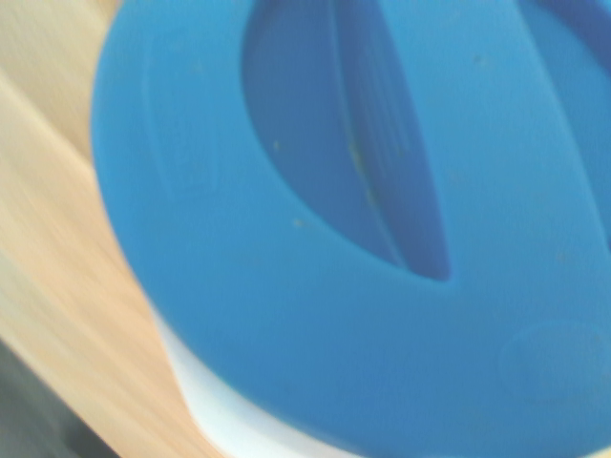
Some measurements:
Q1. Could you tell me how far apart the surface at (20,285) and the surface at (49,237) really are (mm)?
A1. 48 mm

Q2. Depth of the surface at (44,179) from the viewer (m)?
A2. 0.521 m

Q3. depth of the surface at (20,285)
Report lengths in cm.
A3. 50.8 cm

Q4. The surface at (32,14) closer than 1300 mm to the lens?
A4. Yes

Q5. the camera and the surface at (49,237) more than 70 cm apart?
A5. No

